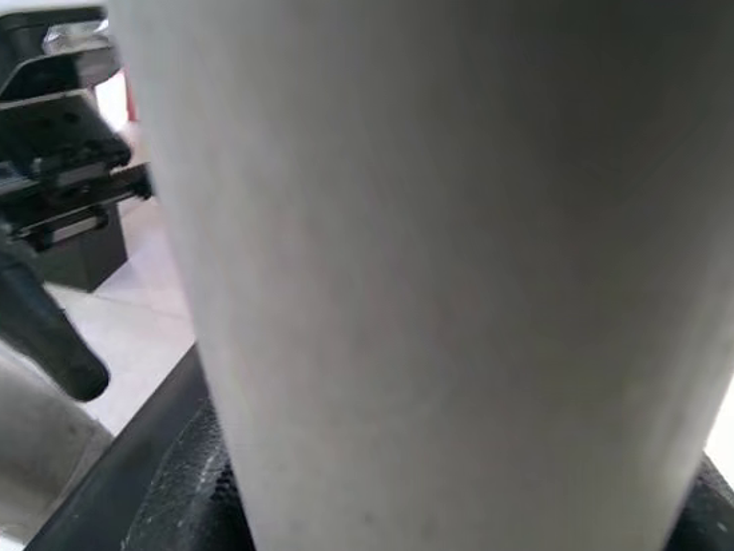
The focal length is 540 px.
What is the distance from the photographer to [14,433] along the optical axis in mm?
316

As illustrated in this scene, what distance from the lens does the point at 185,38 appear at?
0.042m

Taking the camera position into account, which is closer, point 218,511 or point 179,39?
point 179,39

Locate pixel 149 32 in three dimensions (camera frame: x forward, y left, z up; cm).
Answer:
(4.4, 1.8, 2.0)

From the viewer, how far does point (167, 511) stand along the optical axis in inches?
2.44

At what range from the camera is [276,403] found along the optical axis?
5.6 centimetres

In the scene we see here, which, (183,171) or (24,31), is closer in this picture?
(183,171)

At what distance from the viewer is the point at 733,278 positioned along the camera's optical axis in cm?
4.8

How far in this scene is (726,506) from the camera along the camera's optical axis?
0.067 meters

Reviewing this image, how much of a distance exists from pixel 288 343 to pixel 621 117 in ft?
0.113

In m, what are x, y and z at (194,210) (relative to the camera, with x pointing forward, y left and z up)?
(0.051, 0.016, 0.006)

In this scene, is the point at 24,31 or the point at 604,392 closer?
the point at 604,392

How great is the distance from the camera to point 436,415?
0.169 feet

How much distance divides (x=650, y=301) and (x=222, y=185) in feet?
0.127

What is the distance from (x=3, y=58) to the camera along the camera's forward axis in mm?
145

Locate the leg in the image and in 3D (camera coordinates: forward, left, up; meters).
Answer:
[459, 272], at (0.045, -0.008, 0.000)
